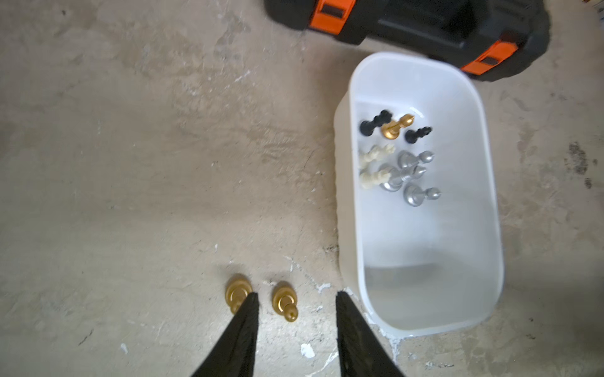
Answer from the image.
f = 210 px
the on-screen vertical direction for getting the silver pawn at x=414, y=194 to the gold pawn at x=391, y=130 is up
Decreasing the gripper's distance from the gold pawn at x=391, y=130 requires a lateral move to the right.
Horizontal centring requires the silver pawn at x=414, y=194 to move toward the left.
